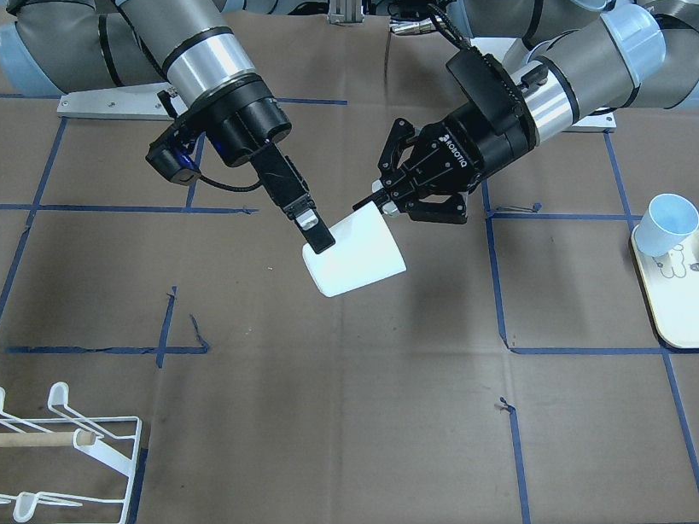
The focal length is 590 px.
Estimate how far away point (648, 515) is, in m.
0.76
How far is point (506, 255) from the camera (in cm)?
94.5
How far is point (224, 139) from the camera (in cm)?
54.9
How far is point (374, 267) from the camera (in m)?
0.57
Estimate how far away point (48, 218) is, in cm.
94.2
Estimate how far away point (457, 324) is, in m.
0.88
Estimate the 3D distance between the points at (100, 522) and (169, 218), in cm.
44.6
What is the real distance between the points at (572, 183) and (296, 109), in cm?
50.7
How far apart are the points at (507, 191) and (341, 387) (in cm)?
43.5
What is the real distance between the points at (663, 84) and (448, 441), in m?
0.51
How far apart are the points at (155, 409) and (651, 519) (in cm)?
66.3
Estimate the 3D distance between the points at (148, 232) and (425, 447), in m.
0.54
